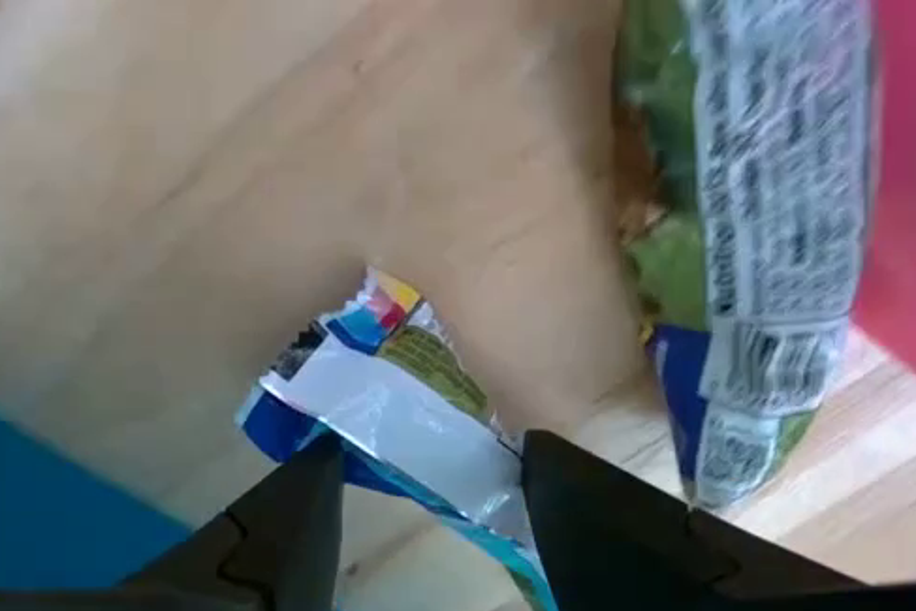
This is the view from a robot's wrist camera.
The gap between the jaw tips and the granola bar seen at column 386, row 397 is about 15 mm.
